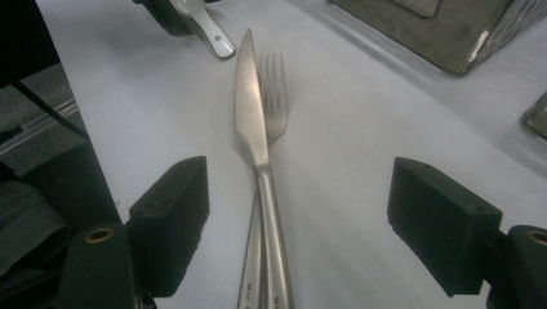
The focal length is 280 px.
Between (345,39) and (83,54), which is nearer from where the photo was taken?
(345,39)

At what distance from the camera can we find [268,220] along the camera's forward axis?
15.9cm

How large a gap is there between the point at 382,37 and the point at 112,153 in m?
0.236

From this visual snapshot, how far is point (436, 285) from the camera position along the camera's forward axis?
0.463 feet

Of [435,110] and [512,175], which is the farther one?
[435,110]

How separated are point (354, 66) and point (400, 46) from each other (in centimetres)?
4.2

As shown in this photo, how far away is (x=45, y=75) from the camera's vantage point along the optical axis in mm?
1248

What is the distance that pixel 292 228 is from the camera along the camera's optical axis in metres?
0.166

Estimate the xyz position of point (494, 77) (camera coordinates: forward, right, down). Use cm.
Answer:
(19.8, 15.8, -5.5)

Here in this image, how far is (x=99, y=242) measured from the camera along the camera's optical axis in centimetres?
6.1

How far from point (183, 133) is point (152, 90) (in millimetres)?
60

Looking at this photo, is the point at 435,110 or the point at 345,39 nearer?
the point at 435,110

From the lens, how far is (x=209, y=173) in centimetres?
19.3

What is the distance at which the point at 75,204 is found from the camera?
270 millimetres

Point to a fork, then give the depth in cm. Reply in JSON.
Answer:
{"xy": [275, 97], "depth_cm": 21.8}

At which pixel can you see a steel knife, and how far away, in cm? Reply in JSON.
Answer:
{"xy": [252, 122], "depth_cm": 18.7}

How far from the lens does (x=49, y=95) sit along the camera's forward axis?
1181mm

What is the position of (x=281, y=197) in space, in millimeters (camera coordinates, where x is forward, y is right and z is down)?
(177, 5, 27)
